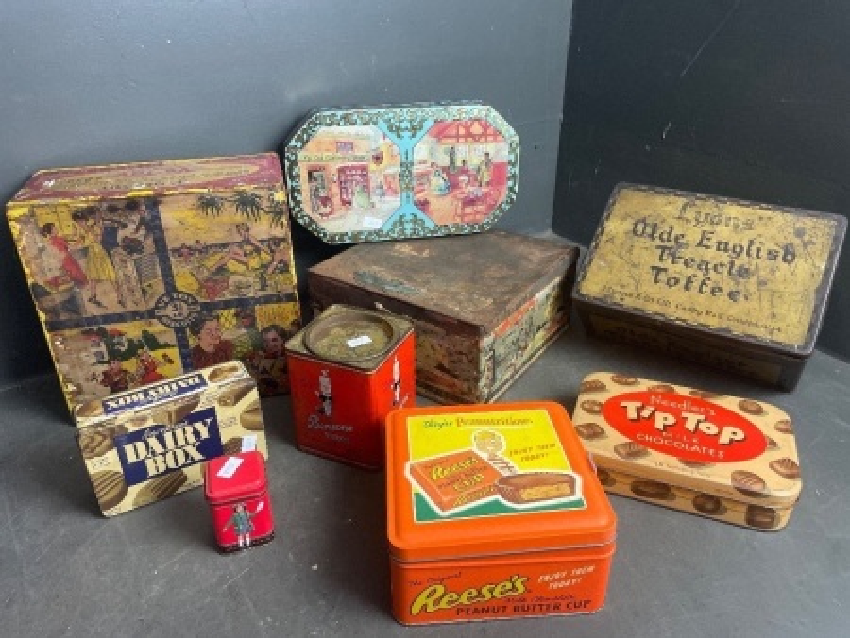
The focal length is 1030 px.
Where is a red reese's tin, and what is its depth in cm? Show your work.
Position in the image: (493, 514)
Endpoints: (388, 435), (603, 599)
Span in the image = √((603 - 388)² + (599 - 435)²) = 270 px
Real span ≈ 17.6 cm
Distance = focal length × real span / span in the image = 1030 × 17.6 / 270 = 67.1 cm
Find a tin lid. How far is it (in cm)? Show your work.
Position in the image: (401, 170)
Endpoints: (288, 178), (518, 163)
Span in the image = √((518 - 288)² + (178 - 163)²) = 230 px
Real span ≈ 20.7 cm
Distance = focal length × real span / span in the image = 1030 × 20.7 / 230 = 92.7 cm
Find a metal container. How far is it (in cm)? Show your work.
Position in the image: (711, 280)
Endpoints: (586, 261), (828, 295)
Span in the image = √((828 - 586)² + (295 - 261)²) = 244 px
Real span ≈ 20.3 cm
Distance = focal length × real span / span in the image = 1030 × 20.3 / 244 = 85.7 cm
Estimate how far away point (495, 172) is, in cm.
94.9
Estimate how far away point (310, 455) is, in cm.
80.6
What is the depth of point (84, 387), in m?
0.823
